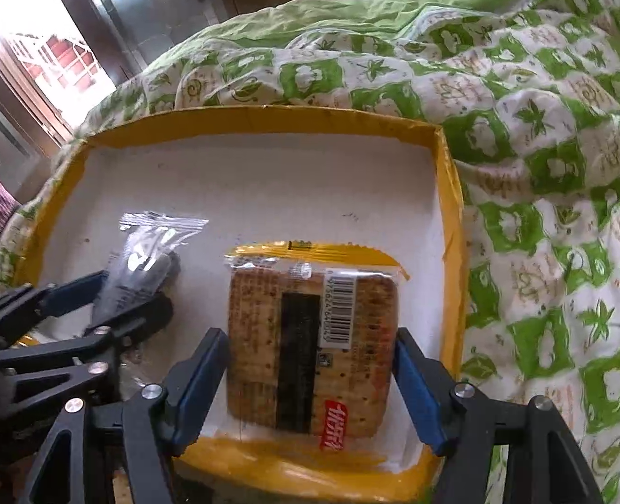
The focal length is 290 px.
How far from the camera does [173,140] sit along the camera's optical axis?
0.197m

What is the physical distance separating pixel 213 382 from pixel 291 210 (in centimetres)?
10.7

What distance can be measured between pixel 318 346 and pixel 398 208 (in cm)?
9.4

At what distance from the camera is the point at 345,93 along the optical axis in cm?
16.9

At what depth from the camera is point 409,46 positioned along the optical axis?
233 millimetres

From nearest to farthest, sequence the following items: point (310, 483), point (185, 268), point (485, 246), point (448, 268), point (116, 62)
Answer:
point (310, 483) < point (448, 268) < point (485, 246) < point (185, 268) < point (116, 62)

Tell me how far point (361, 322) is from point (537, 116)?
166 millimetres

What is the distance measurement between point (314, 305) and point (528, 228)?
0.458ft

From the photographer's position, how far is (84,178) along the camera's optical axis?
200mm

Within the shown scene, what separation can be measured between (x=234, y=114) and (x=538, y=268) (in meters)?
0.207

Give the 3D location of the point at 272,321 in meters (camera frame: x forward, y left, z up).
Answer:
(0.102, 0.014, -0.025)

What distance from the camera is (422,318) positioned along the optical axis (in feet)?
0.428

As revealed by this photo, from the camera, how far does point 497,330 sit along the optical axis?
0.124 metres

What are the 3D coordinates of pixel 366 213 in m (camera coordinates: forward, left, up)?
(0.159, -0.032, 0.022)

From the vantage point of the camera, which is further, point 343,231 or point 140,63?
point 140,63

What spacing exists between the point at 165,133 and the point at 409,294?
20.4 centimetres

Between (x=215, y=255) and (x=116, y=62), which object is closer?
(x=215, y=255)

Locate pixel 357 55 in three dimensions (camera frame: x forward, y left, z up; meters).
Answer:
(0.181, -0.036, 0.149)

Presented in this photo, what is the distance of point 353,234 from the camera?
15.7 centimetres

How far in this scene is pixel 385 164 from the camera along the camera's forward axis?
162mm

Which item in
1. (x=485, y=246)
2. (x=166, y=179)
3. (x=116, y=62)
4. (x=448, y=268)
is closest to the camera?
(x=448, y=268)

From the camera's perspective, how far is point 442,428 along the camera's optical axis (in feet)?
0.202

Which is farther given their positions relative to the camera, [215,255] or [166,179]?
[166,179]
